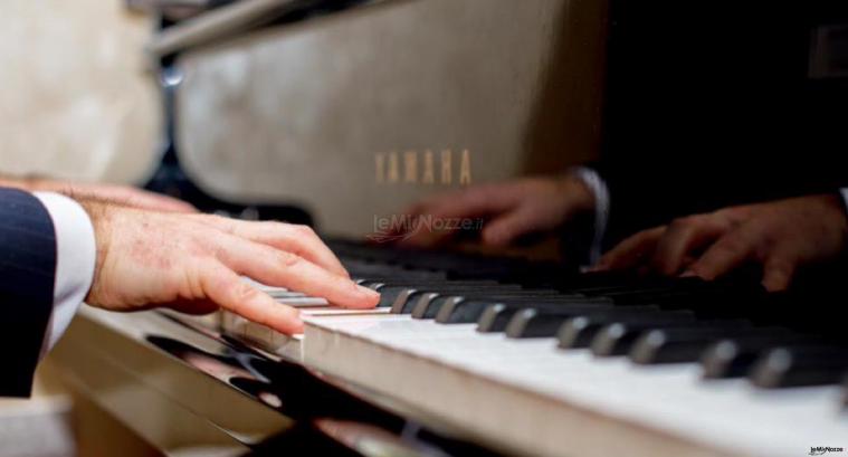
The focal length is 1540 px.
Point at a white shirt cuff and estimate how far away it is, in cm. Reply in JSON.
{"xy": [68, 262], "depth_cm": 94.2}
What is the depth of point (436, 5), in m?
1.135
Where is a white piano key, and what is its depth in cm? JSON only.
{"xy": [303, 302], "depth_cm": 93.0}
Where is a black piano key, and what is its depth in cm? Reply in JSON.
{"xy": [518, 300], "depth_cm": 83.6}
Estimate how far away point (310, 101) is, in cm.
134.9
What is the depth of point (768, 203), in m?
0.862
